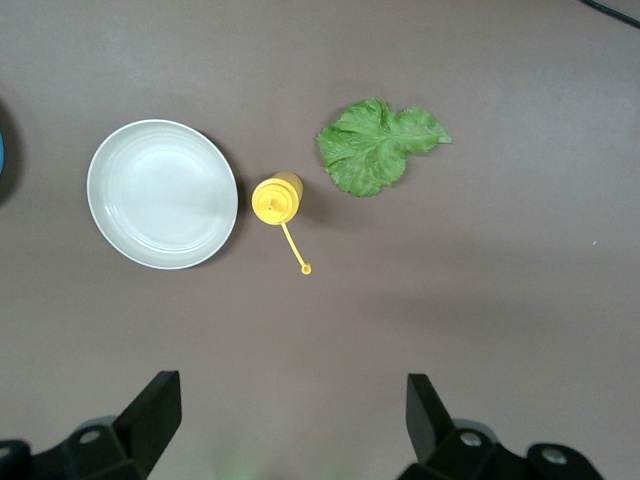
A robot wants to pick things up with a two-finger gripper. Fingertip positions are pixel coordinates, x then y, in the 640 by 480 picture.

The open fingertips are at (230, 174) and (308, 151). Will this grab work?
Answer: No

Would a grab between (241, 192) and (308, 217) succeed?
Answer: Yes

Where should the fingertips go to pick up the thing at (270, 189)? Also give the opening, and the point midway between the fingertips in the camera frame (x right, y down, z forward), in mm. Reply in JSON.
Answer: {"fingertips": [[240, 215], [318, 199]], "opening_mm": 85, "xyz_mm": [-46, -36, 410]}

